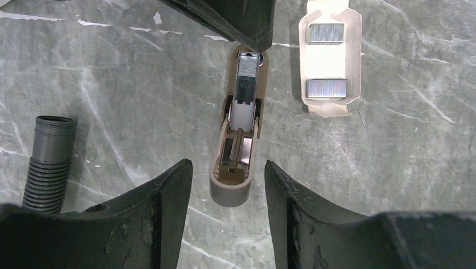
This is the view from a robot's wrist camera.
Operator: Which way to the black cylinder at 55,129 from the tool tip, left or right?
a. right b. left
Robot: b
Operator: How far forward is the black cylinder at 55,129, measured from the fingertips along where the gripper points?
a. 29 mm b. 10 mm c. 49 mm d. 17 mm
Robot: a
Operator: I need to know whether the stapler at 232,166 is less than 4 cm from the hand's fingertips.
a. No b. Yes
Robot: b
